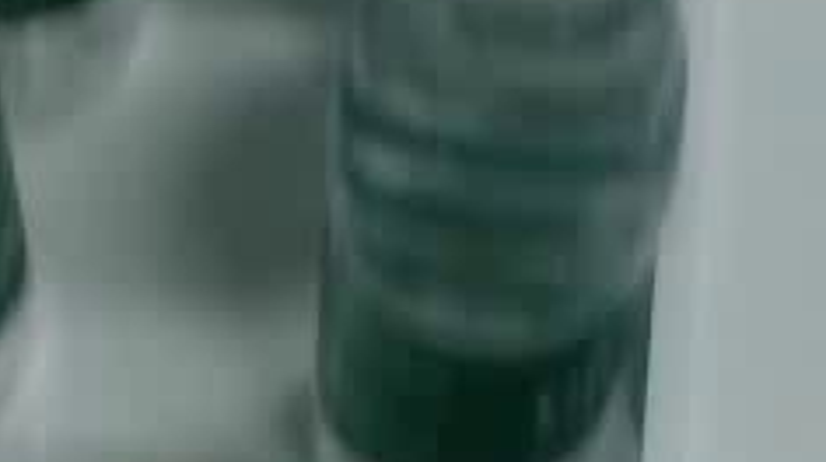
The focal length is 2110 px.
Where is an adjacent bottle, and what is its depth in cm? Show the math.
Location: (512, 96)
Edge pixels: (345, 79), (680, 130)
Apparent span = √((680 - 345)² + (130 - 79)²) = 339 px
Physical span ≈ 5.4 cm
Distance = focal length × physical span / apparent span = 2110 × 5.4 / 339 = 33.6 cm
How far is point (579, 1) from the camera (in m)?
0.309
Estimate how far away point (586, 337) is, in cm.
36.4
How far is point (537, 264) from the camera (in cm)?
34.5
